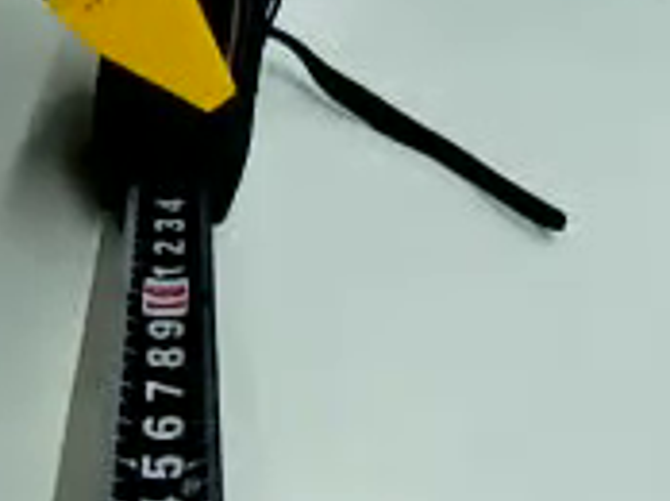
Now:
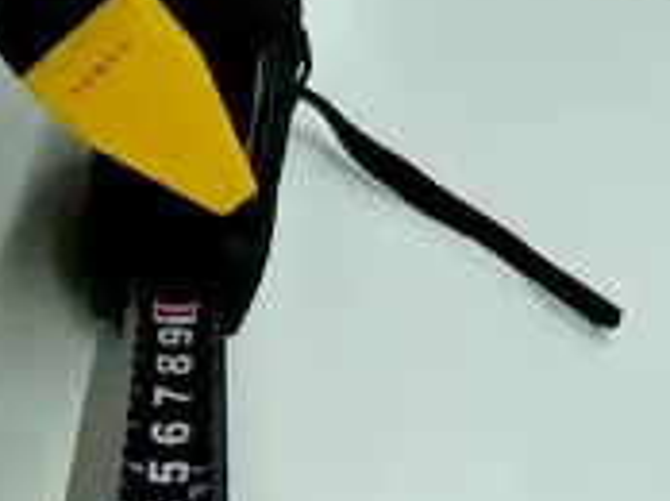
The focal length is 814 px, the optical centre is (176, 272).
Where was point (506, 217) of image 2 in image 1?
[468, 144]
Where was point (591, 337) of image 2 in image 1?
[548, 243]
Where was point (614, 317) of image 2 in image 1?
[563, 221]
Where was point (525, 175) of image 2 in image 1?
[478, 105]
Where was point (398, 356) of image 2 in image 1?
[363, 245]
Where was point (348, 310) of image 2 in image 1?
[318, 208]
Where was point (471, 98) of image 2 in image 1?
[430, 42]
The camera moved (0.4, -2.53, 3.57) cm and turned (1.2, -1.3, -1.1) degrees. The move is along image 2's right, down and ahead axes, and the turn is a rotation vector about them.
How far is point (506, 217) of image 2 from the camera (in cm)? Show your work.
Same point in image 1: (468, 144)
Lens distortion: too large to triangulate
Depth ≈ 27.1 cm
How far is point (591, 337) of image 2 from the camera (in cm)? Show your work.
Same point in image 1: (548, 243)
Lens distortion: too large to triangulate
Depth ≈ 23.3 cm
